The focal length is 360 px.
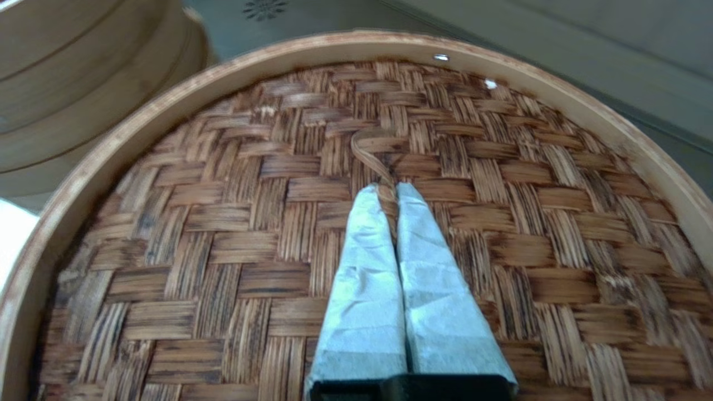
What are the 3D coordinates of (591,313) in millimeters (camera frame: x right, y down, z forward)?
(80, 38, 121)

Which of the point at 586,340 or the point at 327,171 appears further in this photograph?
the point at 327,171

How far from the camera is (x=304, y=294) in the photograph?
132 millimetres

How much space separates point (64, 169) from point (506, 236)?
324 millimetres

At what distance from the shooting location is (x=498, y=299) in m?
0.13

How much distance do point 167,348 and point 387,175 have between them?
107 millimetres

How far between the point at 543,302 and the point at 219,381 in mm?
115

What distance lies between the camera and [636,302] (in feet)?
0.41

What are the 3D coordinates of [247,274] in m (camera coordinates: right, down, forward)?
(-0.043, 0.029, 0.140)

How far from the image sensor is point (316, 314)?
0.418ft

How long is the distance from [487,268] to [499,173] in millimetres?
46

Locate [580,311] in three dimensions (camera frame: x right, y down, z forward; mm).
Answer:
(76, 38, 122)

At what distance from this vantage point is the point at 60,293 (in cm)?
13.6

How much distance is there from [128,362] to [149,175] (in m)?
0.08

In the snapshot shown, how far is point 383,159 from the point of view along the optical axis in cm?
16.2

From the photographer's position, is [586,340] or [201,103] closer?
[586,340]

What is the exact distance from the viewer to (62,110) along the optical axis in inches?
9.85

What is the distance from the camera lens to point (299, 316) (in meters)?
0.13

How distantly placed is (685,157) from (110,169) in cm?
61.8

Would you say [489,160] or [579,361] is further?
[489,160]

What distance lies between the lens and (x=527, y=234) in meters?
0.14
